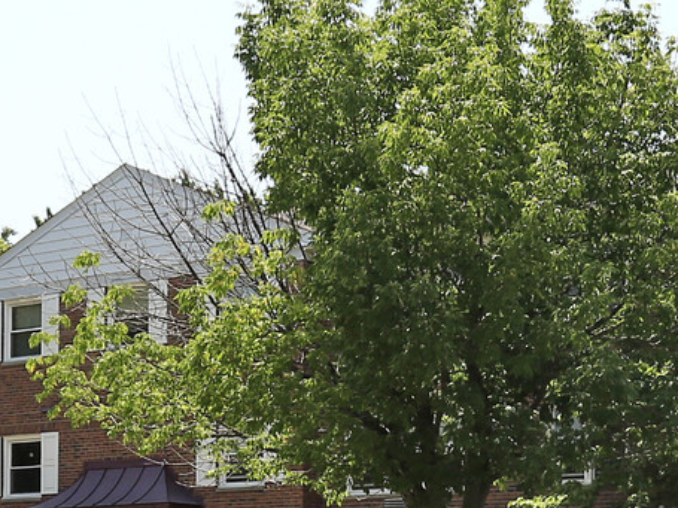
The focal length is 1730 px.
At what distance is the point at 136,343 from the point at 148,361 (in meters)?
0.45

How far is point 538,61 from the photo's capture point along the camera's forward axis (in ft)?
74.4

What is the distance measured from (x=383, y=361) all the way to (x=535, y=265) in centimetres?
219

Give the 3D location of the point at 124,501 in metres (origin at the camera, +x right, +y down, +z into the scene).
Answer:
(-4.26, 4.92, 34.57)

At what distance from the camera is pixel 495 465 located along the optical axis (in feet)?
70.8

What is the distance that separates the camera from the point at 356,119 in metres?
21.3

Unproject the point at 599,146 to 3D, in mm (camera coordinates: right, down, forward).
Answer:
(3400, -1402, 22505)

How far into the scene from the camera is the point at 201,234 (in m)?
26.4

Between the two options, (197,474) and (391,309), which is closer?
(391,309)

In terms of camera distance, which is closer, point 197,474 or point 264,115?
point 264,115

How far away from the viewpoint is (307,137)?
837 inches

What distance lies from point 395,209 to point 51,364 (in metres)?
6.51

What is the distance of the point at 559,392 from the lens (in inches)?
841

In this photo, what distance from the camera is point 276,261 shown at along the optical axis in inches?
865

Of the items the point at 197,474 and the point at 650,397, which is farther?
the point at 197,474

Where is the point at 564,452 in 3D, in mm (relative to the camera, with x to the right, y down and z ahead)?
(2771, 2441, 21151)

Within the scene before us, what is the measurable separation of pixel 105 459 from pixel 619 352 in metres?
17.1

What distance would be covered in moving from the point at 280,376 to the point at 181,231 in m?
10.5

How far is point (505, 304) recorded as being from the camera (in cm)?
1999

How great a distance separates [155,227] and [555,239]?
36.0 ft

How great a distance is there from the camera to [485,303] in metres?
20.2
